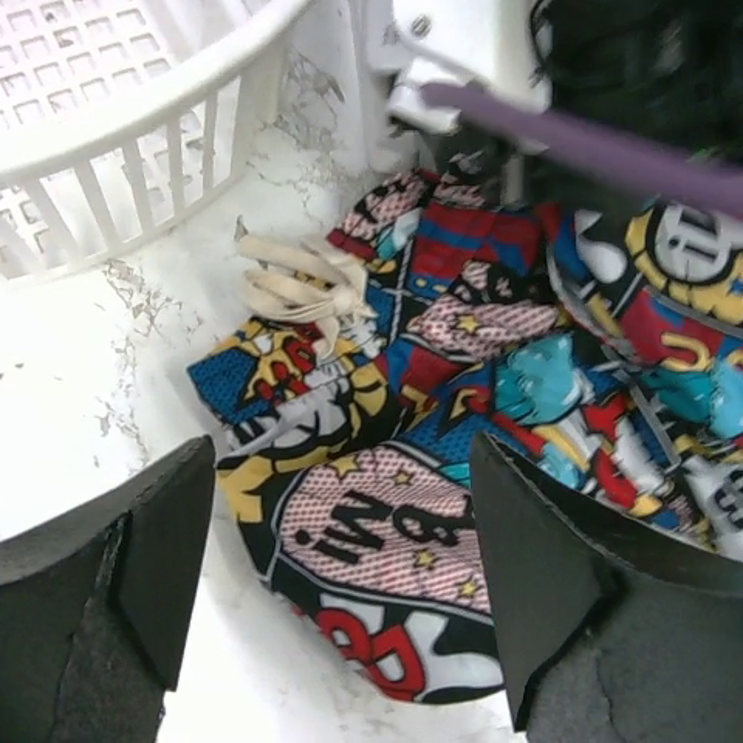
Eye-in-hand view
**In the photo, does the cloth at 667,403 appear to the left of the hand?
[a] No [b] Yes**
[a]

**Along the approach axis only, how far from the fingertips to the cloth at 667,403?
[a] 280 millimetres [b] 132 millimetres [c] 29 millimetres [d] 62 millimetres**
[b]

